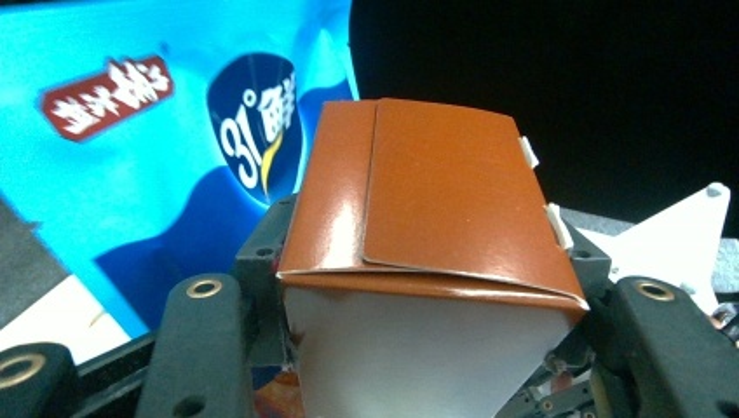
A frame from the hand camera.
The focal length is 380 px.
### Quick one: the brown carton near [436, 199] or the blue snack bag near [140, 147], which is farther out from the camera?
Looking at the blue snack bag near [140, 147] and the brown carton near [436, 199], the one further back is the blue snack bag.

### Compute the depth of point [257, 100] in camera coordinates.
Seen from the camera, point [257, 100] lies at a depth of 152 mm.

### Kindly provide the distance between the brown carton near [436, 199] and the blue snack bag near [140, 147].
The brown carton near [436, 199] and the blue snack bag near [140, 147] are 81 mm apart.

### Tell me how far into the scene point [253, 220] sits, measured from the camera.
Measured from the camera, point [253, 220] is 146 mm away.

